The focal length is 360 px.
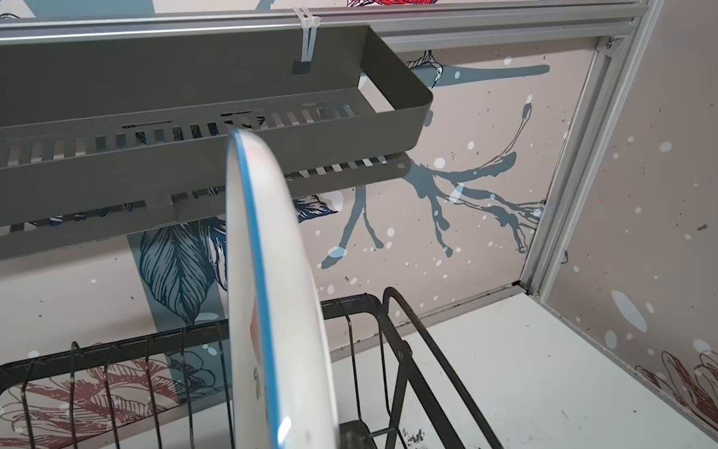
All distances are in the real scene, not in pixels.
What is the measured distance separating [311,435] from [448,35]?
0.407 metres

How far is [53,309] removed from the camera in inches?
13.93

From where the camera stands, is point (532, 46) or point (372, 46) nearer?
point (372, 46)

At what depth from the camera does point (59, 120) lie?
0.258m

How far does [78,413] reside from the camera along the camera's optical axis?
0.410 meters

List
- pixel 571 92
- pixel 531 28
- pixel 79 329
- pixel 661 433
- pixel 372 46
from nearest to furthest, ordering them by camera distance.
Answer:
pixel 372 46
pixel 79 329
pixel 531 28
pixel 661 433
pixel 571 92

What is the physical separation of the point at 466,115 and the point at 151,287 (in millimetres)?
452

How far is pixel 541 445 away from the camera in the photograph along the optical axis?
45.9 cm

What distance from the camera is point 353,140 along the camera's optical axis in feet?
0.831

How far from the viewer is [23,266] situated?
324mm

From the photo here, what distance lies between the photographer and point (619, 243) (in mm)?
609

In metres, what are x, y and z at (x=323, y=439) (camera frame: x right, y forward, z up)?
(-0.007, 0.063, -0.036)

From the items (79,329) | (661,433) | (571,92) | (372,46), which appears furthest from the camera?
(571,92)

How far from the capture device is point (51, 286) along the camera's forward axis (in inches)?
13.57

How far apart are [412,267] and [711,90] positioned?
404 millimetres

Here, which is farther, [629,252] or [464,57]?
[629,252]

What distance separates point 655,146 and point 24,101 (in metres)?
0.706

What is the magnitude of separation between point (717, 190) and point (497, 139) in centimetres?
25.1

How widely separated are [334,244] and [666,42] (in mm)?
480

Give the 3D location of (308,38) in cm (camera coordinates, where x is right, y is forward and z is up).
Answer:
(-4.6, 31.3, 14.8)

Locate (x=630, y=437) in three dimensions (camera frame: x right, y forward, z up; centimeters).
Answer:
(32.8, 47.8, -24.6)

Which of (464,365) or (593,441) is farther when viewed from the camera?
(464,365)

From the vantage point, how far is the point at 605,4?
487 millimetres
